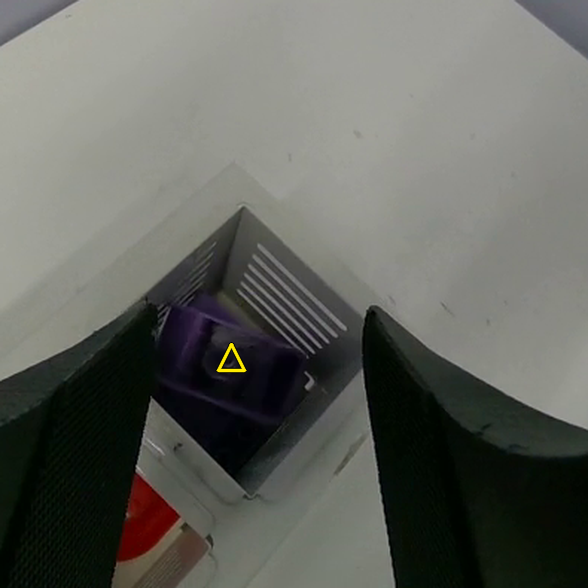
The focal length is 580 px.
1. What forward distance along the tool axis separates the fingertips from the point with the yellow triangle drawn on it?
I'd say 1.4 inches.
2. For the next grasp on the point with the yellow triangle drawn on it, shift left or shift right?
That's left.
